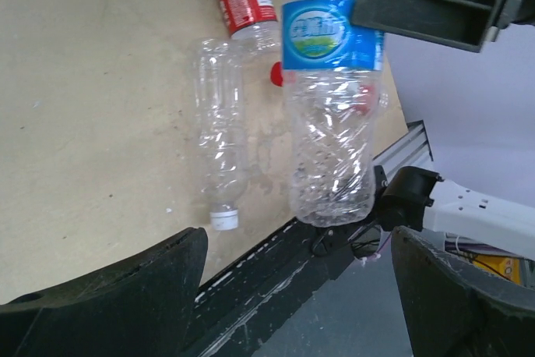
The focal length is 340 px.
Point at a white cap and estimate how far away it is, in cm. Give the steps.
Pixel: (223, 219)
Edges: (211, 222), (238, 219)
Span in the image = sqrt((238 - 211)^2 + (222 - 219)^2) = 27 px
Actual span: about 2.9 cm
Depth = focal length * actual span / span in the image = 340 * 2.9 / 27 = 36.5 cm
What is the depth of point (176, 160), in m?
0.381
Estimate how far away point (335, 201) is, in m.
0.228
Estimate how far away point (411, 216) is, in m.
0.466
